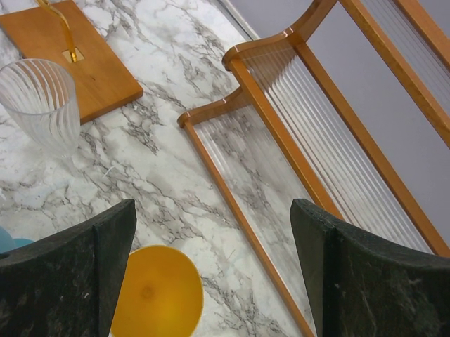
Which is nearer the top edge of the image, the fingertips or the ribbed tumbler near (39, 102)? The ribbed tumbler near (39, 102).
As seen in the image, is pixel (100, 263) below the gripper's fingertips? Yes.
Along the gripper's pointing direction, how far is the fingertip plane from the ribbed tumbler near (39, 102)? 12.8 centimetres.
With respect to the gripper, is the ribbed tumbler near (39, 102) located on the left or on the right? Left.
